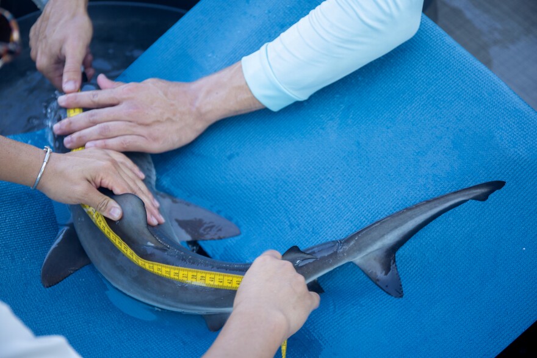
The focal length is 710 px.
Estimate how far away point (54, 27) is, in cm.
110.1
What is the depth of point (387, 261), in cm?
91.6
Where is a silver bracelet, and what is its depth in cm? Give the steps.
Pixel: (43, 166)
Edges: (32, 189), (49, 146)
Apparent size = sqrt((49 - 32)^2 + (189 - 146)^2) = 46 px
True size ≈ 6.0 cm
Depth = focal length * true size / apparent size = 710 * 6.0 / 46 = 92.6 cm
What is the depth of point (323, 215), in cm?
107.3
